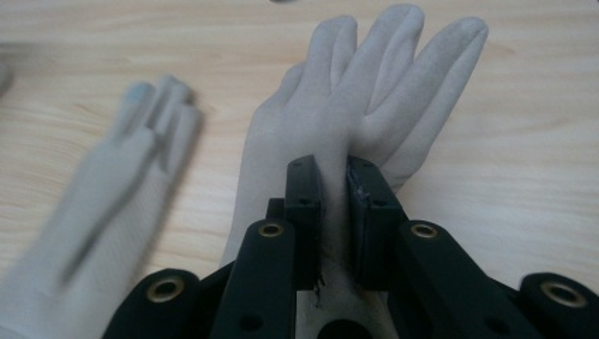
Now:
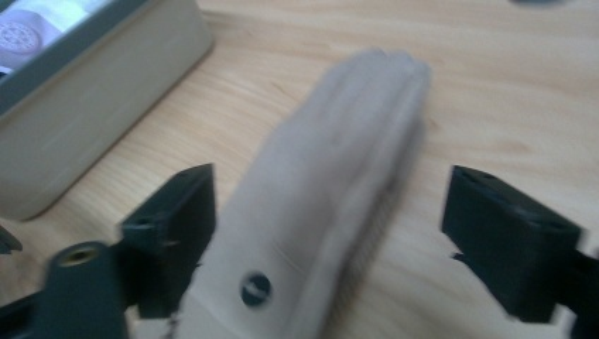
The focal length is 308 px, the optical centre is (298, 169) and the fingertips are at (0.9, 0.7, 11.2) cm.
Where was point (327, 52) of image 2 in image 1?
[127, 66]
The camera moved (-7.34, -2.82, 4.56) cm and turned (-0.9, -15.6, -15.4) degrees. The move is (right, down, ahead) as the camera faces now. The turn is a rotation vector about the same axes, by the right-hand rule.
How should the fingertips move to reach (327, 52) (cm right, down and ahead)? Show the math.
Same point in image 1: (127, 66)
Lens distortion: small
Without the rotation = (127, 66) rotated by (0.9, 15.6, 15.4) degrees = (253, 43)
Shift in x = 253 - 327 = -74 px
Pixels from centre = 253 - 298 = -45 px
Depth = (focal length * move right - pixels from centre * move ahead) / shift = (308 * (-7.34) - (-45) * 4.56) / (-74) = (-2260.72 - (-205.2)) / (-74) = -2055.52 / (-74) = 27.8 cm
Right of the camera = (x - centre x) * depth / focal length = (327 - 298) * 27.8 / 308 = 2.6 cm
Down from the camera = (y - centre y) * depth / focal length = (52 - 169) * 27.8 / 308 = -10.6 cm
From the fingertips = (right, down, depth) - fingertips = (2.6, -10.6, 27.8) - (0.9, 0.7, 11.2) = (1.7, -11.3, 16.6) cm
Between the fingers? no
